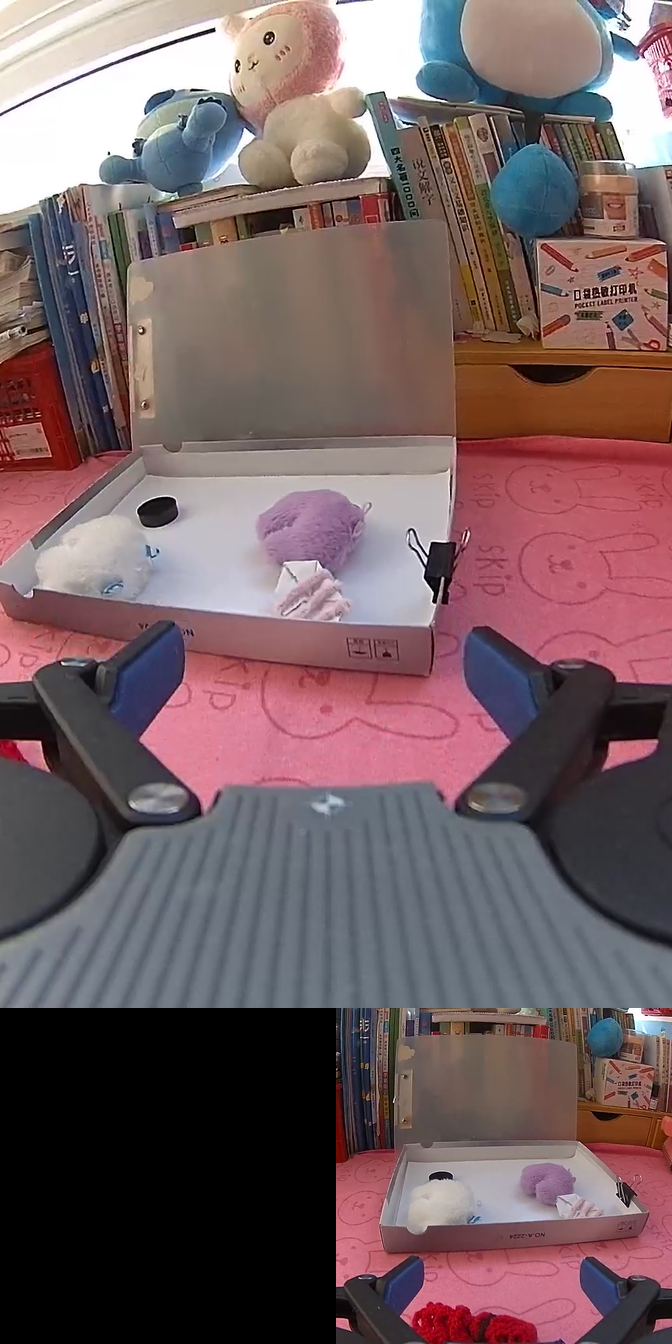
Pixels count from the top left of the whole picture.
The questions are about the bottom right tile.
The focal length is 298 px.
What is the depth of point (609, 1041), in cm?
48.4
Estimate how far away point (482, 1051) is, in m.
0.462
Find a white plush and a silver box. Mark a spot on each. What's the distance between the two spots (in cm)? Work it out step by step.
White plush: at (441, 1206), depth ≈ 29.6 cm
Silver box: at (514, 1235), depth ≈ 29.5 cm
Offset in the image plane ≈ 7.9 cm
Depth offset = 29.6 − 29.5 = 0.1 cm
Total distance = √(offset in the image plane² + depth offset²) = √(7.9² + 0.1²) = 7.9 cm
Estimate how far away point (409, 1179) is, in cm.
41.1
